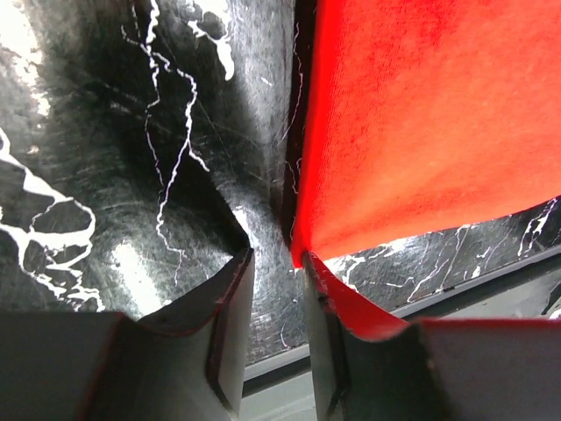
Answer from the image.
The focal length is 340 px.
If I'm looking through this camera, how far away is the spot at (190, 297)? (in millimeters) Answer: 91 mm
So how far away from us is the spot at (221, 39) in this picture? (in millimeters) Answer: 95 mm
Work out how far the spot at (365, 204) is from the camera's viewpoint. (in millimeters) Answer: 155 mm
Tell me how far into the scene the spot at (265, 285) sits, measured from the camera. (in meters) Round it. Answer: 0.17 m
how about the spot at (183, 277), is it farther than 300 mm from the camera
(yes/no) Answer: no
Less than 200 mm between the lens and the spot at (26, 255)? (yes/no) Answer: yes
